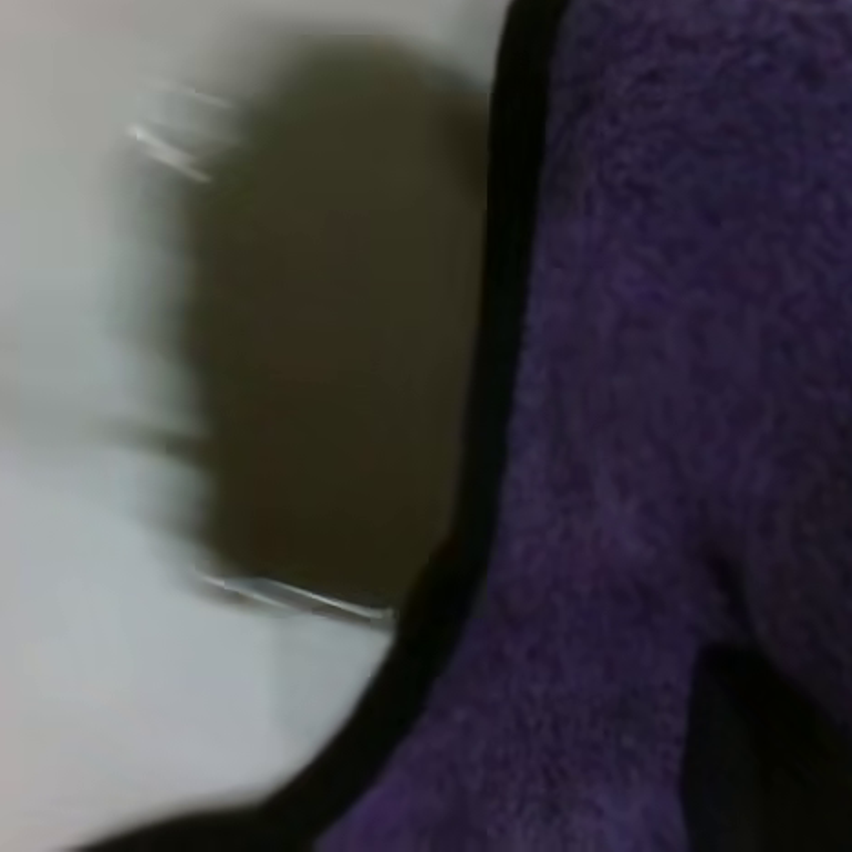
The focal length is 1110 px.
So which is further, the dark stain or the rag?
The dark stain.

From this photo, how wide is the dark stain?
Roughly 0.040 metres.

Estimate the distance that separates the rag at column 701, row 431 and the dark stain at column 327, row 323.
Roughly 0.052 metres.

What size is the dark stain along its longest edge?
Roughly 0.075 metres.

